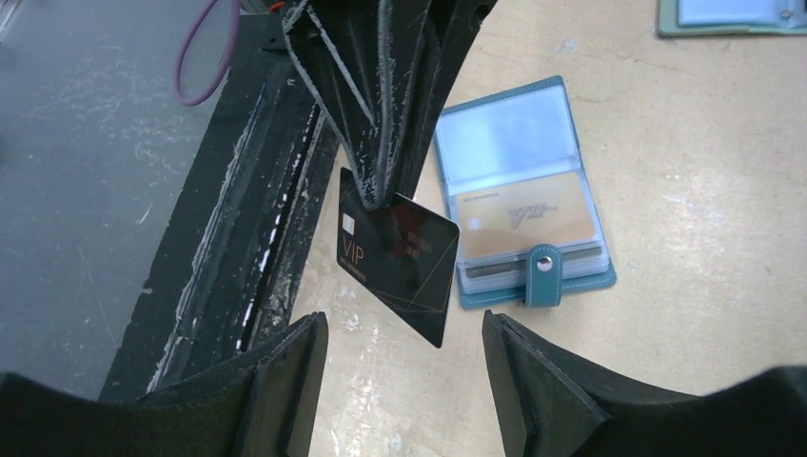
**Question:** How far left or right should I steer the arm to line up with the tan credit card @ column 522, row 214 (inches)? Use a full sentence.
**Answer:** Measured left/right from the fingertips, the tan credit card @ column 522, row 214 sits 3.2 in right.

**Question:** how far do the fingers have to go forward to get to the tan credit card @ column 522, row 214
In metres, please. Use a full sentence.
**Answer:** The approach-axis offset between the TCP and the tan credit card @ column 522, row 214 is 0.135 m.

